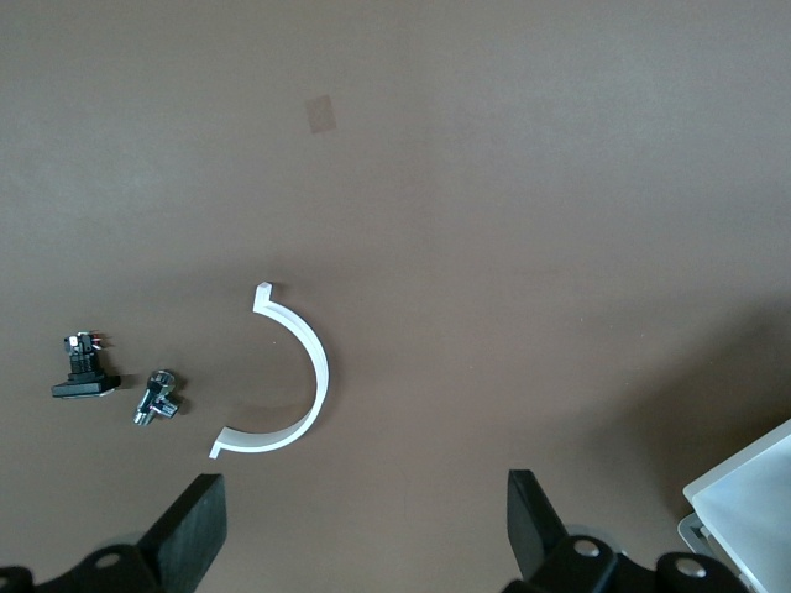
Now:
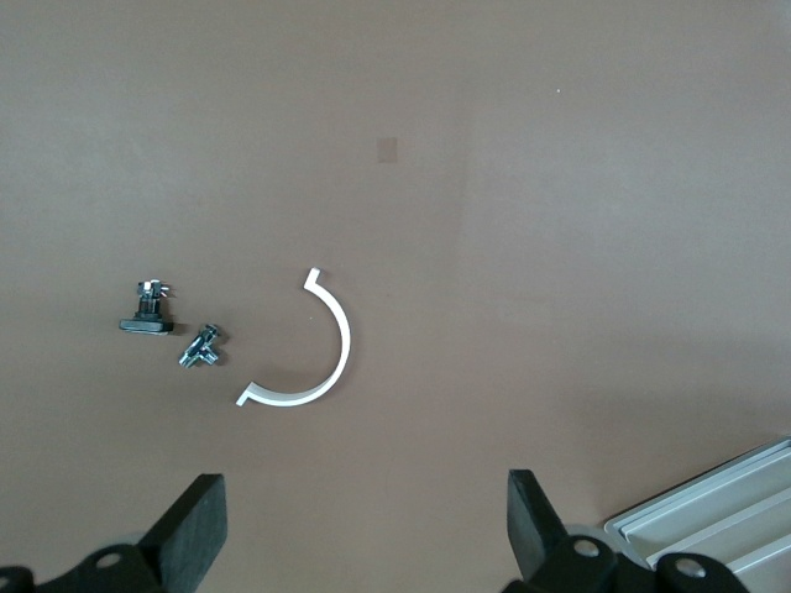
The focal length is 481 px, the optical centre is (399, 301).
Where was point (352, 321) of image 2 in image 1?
[324, 337]
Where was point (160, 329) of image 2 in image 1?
[99, 389]
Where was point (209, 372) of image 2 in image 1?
[171, 426]
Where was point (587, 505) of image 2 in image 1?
[653, 506]
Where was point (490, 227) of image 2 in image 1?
[474, 189]
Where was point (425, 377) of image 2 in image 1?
[427, 388]
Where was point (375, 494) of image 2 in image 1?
[394, 528]
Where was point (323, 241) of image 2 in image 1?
[266, 248]
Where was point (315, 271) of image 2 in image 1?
[264, 287]
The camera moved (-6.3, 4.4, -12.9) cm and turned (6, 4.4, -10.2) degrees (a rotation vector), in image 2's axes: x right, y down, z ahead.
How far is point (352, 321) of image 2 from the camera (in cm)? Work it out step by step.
Same point in image 1: (324, 337)
Lens distortion: small
With the camera's turn undone = (324, 337) rotated by (-6, -4.4, 10.2) degrees = (275, 371)
Parallax in x = 275 - 352 = -77 px
Pixels from centre = 275 - 399 = -124 px
Depth = (focal length * move right - pixels from centre * move ahead) / parallax = (481 * (-6.3) - (-124) * (-12.9)) / (-77) = (-3030.3 - 1599.6) / (-77) = -4629.9 / (-77) = 60.1 cm
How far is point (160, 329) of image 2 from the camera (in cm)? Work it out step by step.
Same point in image 1: (99, 389)
Lens distortion: small
With the camera's turn undone = (99, 389) rotated by (-6, -4.4, 10.2) degrees = (22, 386)
Parallax in x = 22 - 160 = -138 px
Pixels from centre = 22 - 399 = -377 px
Depth = (focal length * move right - pixels from centre * move ahead) / parallax = (481 * (-6.3) - (-377) * (-12.9)) / (-138) = (-3030.3 - 4863.3) / (-138) = -7893.6 / (-138) = 57.2 cm
